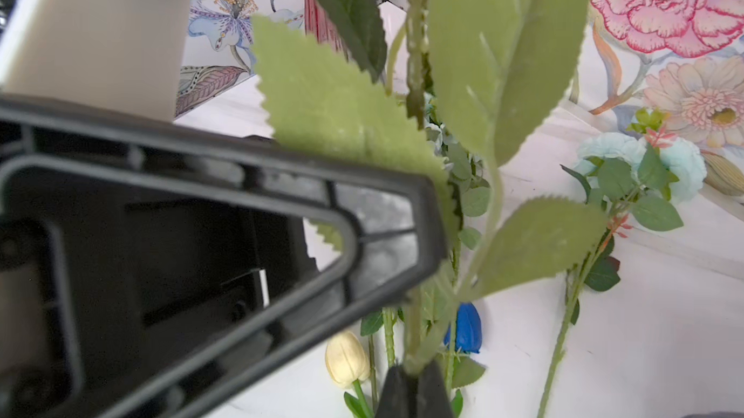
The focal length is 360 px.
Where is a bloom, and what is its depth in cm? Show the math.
Location: (728, 101)
Edges: (722, 60), (731, 144)
Size in pixels = √((731 − 722)² + (144 − 60)²) = 84 px
Actual size ≈ 8.7 cm
Distance from the camera = focal length × actual size / size in pixels = 360 × 8.7 / 84 = 37.3 cm
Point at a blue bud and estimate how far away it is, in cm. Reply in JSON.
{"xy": [473, 348], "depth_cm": 30.4}
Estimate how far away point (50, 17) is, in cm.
8.2
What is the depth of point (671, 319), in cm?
33.7
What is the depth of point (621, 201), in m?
0.35
